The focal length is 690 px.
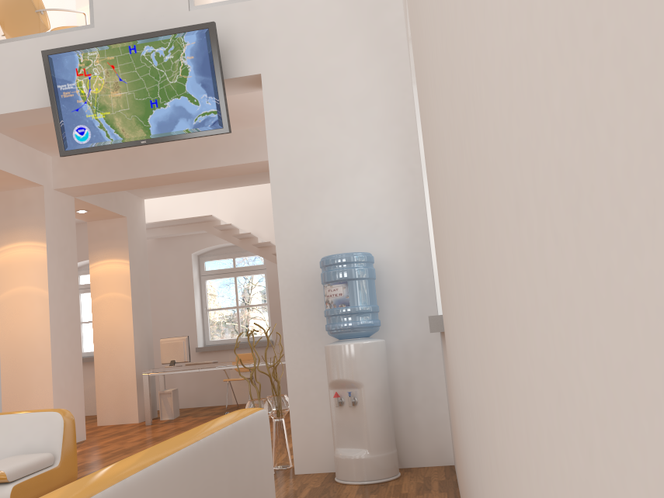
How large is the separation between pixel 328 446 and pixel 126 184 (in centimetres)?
465

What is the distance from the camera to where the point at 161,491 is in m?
1.74

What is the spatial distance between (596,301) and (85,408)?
1264 centimetres

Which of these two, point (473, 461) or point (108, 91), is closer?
point (473, 461)

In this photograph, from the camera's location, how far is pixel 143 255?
34.5ft

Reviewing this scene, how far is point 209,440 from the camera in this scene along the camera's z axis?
2.20m

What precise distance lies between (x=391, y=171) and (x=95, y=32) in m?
2.65

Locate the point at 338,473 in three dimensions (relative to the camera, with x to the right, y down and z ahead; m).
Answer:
(0.04, 1.47, 4.48)

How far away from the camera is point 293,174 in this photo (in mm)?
5139

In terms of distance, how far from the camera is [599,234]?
0.27m

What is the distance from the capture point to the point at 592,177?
0.27 meters

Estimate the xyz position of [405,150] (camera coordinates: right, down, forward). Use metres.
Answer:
(0.54, -0.71, 5.04)

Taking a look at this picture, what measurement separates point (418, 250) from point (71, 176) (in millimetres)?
4911

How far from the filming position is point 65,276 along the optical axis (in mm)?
8134

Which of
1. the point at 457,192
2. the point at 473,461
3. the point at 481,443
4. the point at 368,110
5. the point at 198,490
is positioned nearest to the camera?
the point at 457,192

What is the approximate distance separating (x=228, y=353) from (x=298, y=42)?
731 centimetres

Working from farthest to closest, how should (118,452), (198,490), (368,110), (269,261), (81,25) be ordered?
(269,261), (118,452), (81,25), (368,110), (198,490)

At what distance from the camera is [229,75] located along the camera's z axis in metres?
5.30

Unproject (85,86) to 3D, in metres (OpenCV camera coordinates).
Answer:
(-1.90, -1.25, 5.26)

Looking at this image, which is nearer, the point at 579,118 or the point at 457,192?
the point at 579,118

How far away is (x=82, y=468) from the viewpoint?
5995 millimetres

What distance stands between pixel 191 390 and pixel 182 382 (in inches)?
8.3

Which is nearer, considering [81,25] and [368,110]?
[368,110]
